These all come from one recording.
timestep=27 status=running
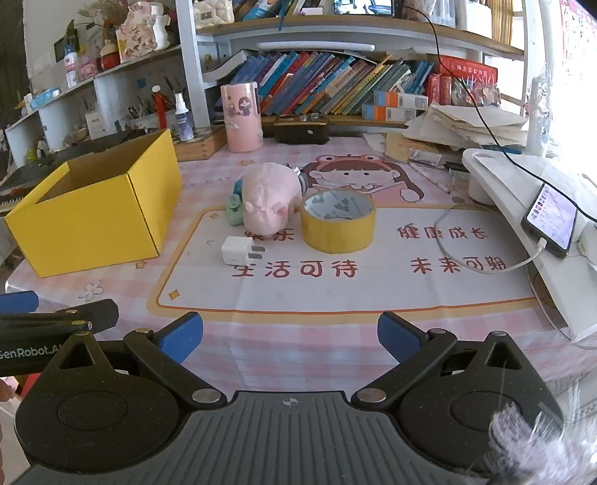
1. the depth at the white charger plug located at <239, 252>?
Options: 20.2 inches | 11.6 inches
11.6 inches
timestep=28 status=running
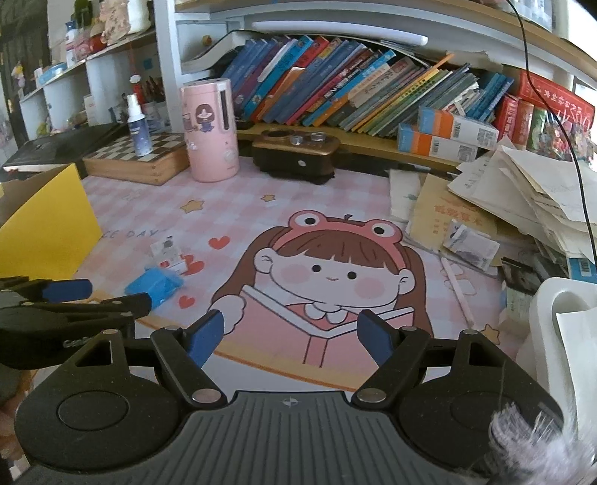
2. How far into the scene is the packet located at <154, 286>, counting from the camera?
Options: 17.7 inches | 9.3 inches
9.3 inches
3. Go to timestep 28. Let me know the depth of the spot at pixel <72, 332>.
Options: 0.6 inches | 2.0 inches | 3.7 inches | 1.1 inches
3.7 inches
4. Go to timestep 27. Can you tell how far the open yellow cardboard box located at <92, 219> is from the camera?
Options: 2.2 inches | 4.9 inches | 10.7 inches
10.7 inches
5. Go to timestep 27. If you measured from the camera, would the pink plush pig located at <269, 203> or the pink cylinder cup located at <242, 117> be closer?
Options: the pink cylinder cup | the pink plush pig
the pink plush pig
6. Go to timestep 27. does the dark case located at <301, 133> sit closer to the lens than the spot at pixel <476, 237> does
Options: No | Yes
No
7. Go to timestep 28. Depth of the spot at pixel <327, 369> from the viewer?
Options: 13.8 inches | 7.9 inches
7.9 inches
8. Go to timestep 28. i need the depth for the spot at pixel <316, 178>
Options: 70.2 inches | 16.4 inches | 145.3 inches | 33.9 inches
16.4 inches
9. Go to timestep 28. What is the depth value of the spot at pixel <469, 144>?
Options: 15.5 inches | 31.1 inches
15.5 inches
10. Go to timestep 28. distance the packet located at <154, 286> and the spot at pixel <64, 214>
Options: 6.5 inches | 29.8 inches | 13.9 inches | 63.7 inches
6.5 inches
